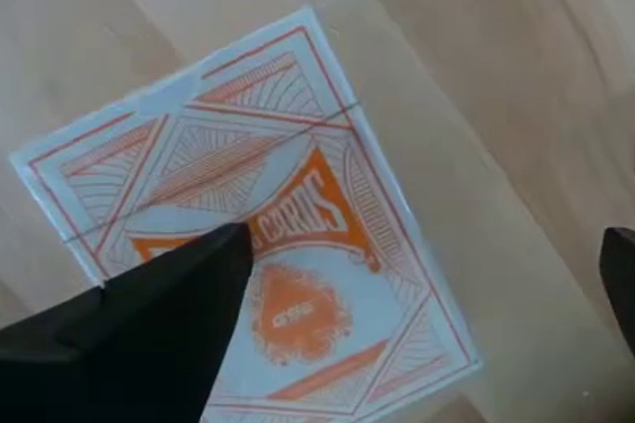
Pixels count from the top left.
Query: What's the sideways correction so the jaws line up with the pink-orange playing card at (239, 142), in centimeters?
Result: I'd say 4.2 centimeters to the left.
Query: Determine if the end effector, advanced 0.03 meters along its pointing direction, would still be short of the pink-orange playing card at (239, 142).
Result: no
